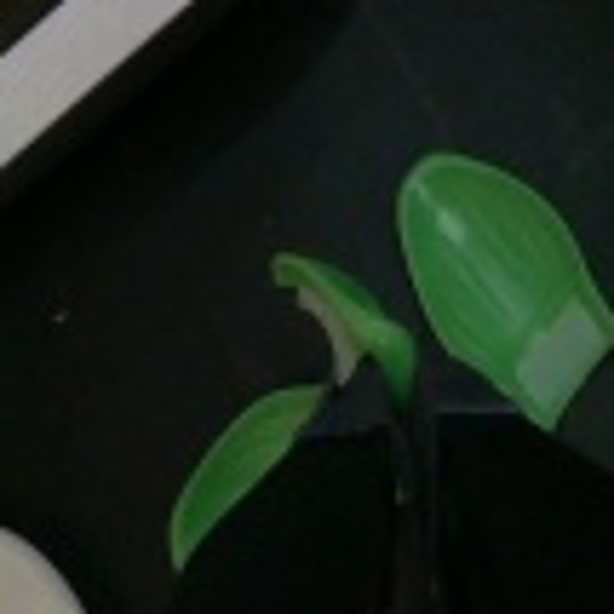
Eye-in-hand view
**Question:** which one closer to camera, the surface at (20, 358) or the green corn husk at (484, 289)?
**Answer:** green corn husk at (484, 289)

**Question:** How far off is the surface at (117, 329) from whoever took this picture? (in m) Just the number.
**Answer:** 0.228

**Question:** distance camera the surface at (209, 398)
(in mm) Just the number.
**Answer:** 215

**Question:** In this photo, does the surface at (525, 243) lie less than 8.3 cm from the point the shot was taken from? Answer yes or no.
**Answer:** No

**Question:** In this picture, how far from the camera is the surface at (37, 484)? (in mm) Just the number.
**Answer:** 226

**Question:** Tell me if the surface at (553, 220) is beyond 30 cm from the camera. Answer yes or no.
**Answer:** No

